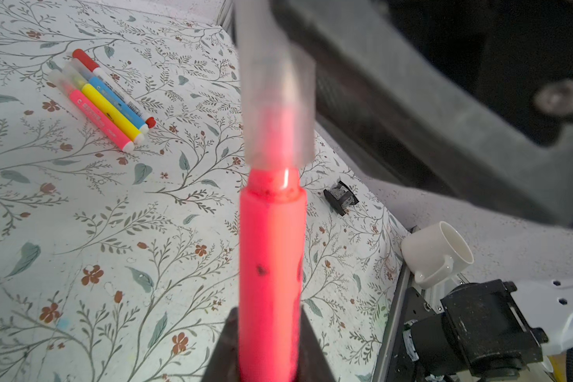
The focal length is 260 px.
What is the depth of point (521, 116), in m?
0.06
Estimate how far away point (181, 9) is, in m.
0.66
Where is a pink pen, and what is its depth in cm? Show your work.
Location: (55, 76)
Endpoints: (50, 72), (132, 150)
Size in pixels = sqrt((132 - 50)**2 + (150 - 72)**2) = 113 px
True size ~ 13.8 cm
Distance from the camera = focal length * true size / size in pixels = 260 * 13.8 / 113 = 31.8 cm
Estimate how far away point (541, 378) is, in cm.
52.1
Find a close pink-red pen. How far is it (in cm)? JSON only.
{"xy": [282, 232], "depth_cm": 5.5}
